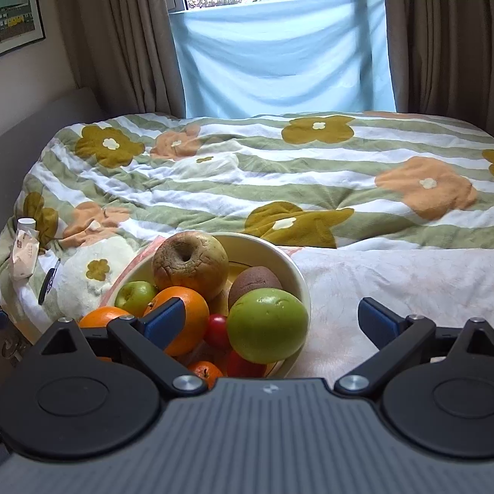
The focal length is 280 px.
From the smooth round green fruit at 266,321, in which camera directions and by how much does the bowl at 246,251 lie? Left/right, up/down, forward/back please. Use millimetres. Roughly is fine.
22 mm to the left, 37 mm up, 116 mm forward.
Is the smooth round green fruit at 266,321 more than 40 mm wide from edge to edge?
Yes.
